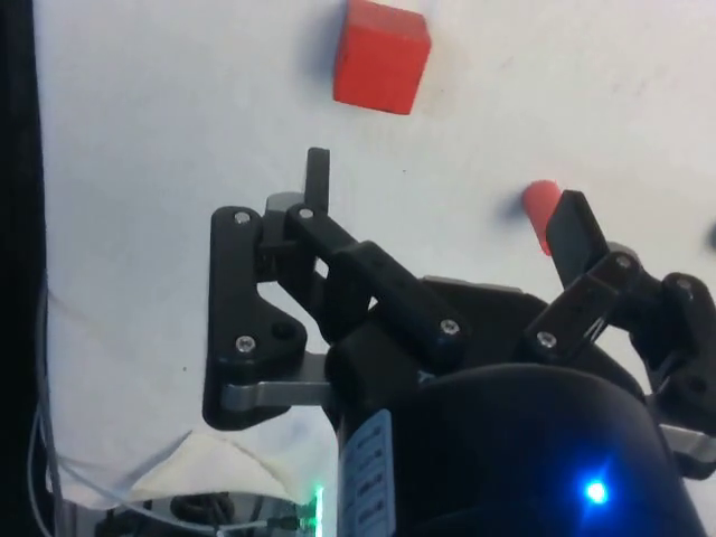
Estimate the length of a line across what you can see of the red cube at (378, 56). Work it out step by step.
Physical size ≈ 5.4 cm
Edges: (338, 48), (425, 66)
Size in the image = sqrt((425 - 338)^2 + (66 - 48)^2) = 89 px
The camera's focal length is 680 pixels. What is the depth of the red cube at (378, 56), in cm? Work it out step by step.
Distance from the camera = focal length * physical size / size in the image = 680 * 5.4 / 89 = 41.3 cm
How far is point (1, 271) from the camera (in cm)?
56.6
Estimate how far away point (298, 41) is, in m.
0.455
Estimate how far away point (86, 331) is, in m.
0.611
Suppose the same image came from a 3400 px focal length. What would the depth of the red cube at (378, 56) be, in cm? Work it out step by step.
Distance from the camera = focal length * physical size / size in the image = 3400 * 5.4 / 89 = 206.3 cm
